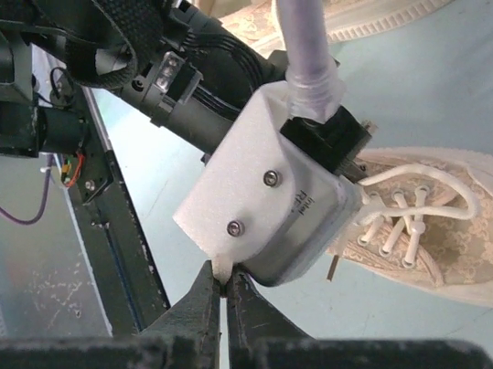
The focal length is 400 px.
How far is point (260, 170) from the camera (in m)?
0.119
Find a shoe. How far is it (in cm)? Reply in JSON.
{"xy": [466, 228], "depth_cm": 23.7}
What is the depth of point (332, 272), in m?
0.334
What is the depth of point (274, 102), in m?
0.118
